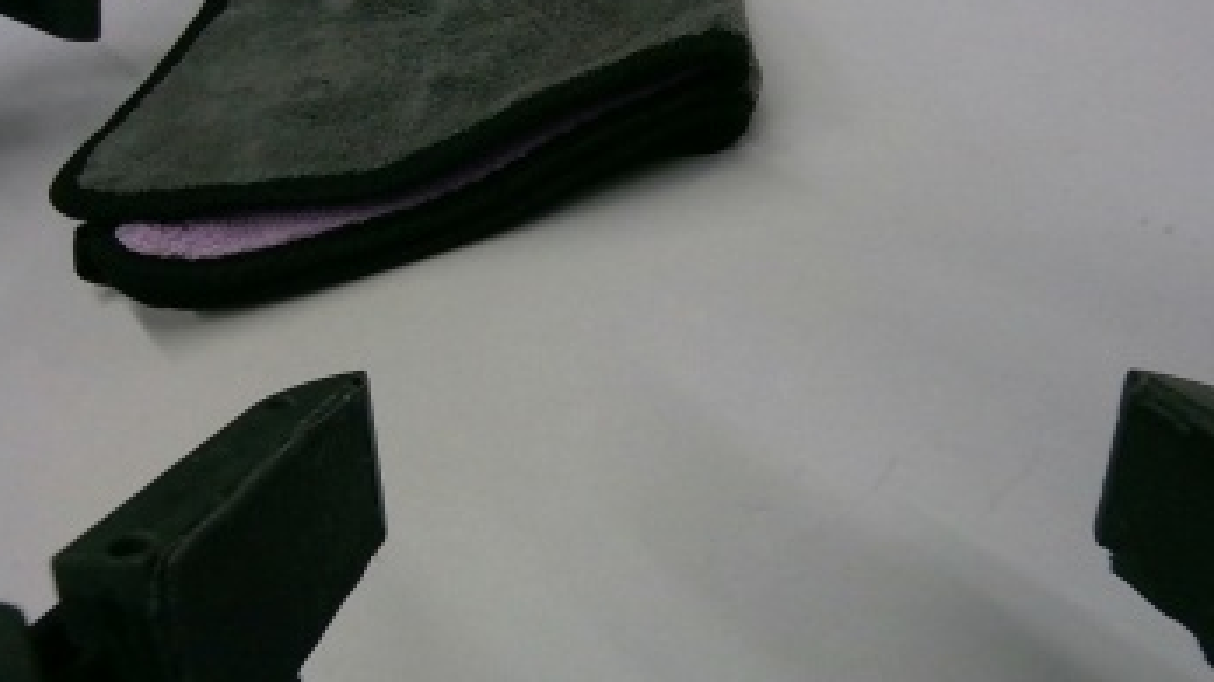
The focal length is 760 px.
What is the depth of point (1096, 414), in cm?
14.0
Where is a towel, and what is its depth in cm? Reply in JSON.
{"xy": [386, 99], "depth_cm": 22.3}
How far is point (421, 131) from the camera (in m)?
0.207
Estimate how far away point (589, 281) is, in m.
0.192
